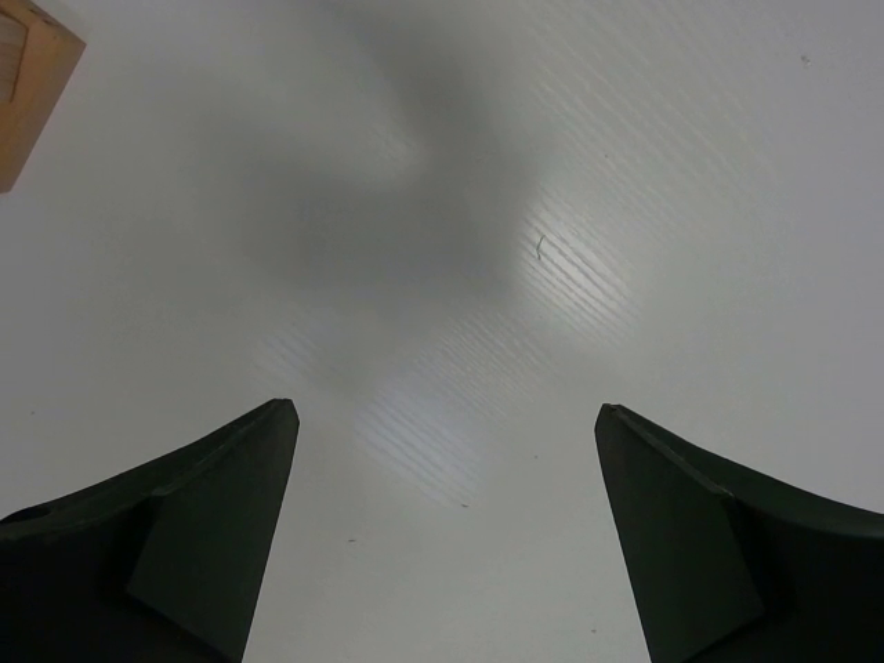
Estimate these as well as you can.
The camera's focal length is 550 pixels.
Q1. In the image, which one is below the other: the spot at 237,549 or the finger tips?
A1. the spot at 237,549

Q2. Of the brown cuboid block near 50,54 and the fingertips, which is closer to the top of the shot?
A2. the brown cuboid block near 50,54

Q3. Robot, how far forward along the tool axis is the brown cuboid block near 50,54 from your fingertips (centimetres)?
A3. 14 centimetres

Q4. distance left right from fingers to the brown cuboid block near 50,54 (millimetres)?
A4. left 149 millimetres

